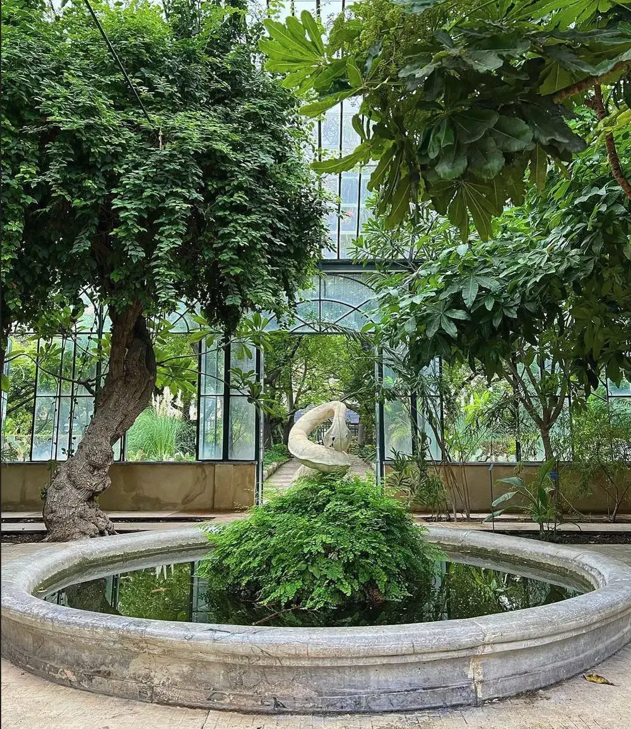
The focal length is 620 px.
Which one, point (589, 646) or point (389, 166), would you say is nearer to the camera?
point (389, 166)

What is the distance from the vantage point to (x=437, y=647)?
260 centimetres

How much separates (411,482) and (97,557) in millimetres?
5717

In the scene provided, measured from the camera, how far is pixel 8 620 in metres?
3.08

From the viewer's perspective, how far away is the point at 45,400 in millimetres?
11055

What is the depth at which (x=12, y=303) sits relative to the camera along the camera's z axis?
5.72m

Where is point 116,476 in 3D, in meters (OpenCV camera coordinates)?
(-3.50, 1.97, 10.84)

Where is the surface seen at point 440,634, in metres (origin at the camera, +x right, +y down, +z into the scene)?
(0.53, 1.14, 2.62)

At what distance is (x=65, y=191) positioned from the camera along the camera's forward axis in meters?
5.91

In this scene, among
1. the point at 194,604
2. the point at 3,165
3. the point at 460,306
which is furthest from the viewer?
the point at 3,165

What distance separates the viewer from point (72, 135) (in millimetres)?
5934

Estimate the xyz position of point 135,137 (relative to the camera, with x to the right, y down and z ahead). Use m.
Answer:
(-1.79, -2.27, 6.16)

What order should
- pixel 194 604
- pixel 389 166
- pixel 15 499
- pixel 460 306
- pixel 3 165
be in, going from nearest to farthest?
pixel 389 166, pixel 194 604, pixel 460 306, pixel 3 165, pixel 15 499

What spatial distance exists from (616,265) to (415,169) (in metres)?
2.79

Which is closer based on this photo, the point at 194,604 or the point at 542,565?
the point at 194,604

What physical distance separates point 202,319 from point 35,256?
2.32 meters

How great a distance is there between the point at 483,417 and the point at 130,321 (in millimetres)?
6014

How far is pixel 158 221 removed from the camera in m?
5.92

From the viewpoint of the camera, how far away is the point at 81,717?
8.31 feet

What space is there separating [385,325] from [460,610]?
8.09 feet

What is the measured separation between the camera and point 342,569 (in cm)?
356

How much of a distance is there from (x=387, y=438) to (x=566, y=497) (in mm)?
3098

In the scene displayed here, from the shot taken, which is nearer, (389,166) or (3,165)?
(389,166)
